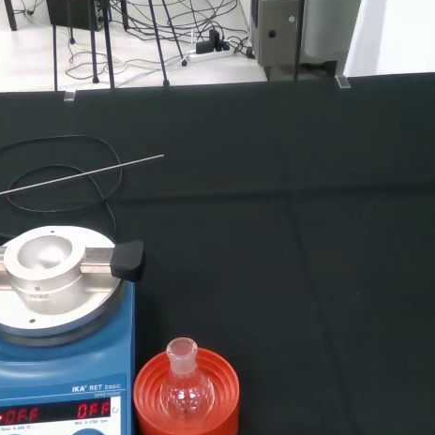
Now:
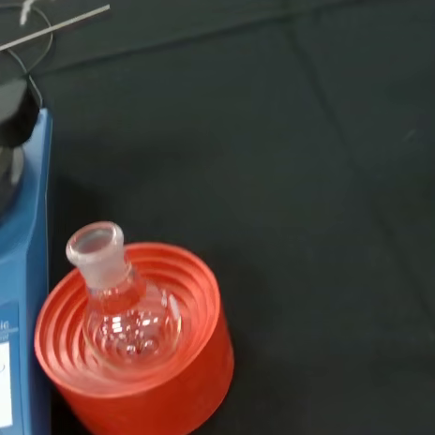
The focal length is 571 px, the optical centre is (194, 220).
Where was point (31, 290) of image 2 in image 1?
[131, 365]
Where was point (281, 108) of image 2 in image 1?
[278, 261]
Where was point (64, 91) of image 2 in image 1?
[131, 218]
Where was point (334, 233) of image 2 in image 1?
[303, 355]
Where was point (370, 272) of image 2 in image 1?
[321, 383]
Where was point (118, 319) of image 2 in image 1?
[183, 392]
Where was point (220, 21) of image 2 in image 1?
[241, 185]
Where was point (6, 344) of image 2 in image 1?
[118, 397]
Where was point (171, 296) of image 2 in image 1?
[211, 382]
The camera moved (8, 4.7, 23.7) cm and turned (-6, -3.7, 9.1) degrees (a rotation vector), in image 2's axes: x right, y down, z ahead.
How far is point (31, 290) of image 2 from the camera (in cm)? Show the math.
Same point in image 1: (131, 365)
Lens distortion: small
With the camera's turn undone = (131, 365) rotated by (6, 3.7, -9.1) degrees = (187, 308)
Disparity in x = 187 - 31 = 156 px
Pixels from centre = 187 - 194 = -7 px
Depth = (focal length × move right - pixels from centre × move ahead) / disparity = (571 × 8 - (-7) × 23.7) / 156 = (4568 - (-165.9)) / 156 = 4733.9 / 156 = 30.3 cm
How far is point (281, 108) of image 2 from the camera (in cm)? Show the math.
Same point in image 1: (278, 261)
Lens distortion: small
With the camera's turn undone = (278, 261) rotated by (6, 3.7, -9.1) degrees = (317, 185)
Disparity in y = 185 - 108 = 77 px
Pixels from centre = 185 - 220 = -35 px
Depth = (focal length × move down - pixels from centre × move ahead) / disparity = (571 × 4.7 - (-35) × 23.7) / 77 = (2683.7 - (-829.5)) / 77 = 3513.2 / 77 = 45.6 cm
